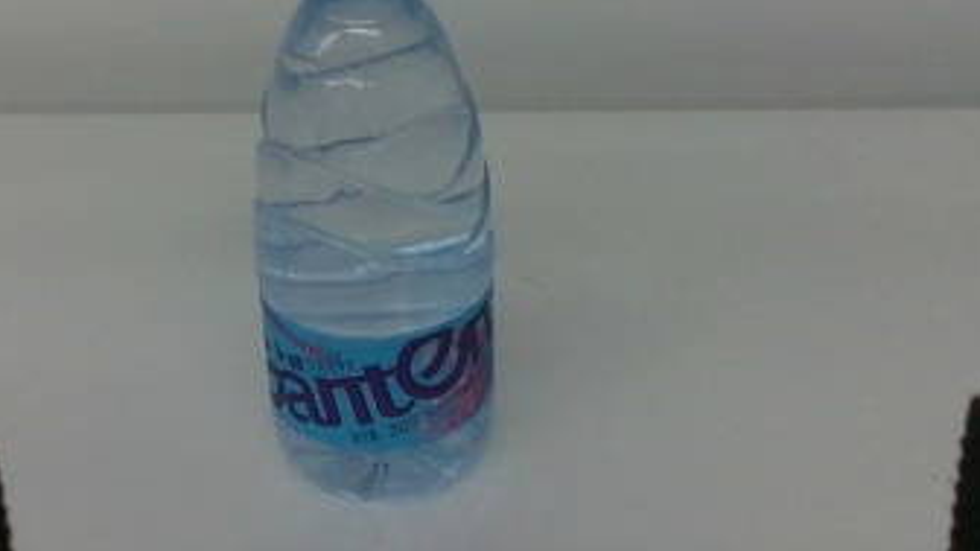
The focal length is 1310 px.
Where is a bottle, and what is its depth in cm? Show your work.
Location: (374, 240)
Edges: (258, 196), (488, 196)
Size in pixels = 488 − 258 = 230 px
Real size ≈ 5.8 cm
Distance = focal length × real size / size in pixels = 1310 × 5.8 / 230 = 33.0 cm
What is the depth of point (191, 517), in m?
0.368
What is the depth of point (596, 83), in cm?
62.5
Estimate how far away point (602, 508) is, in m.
0.367
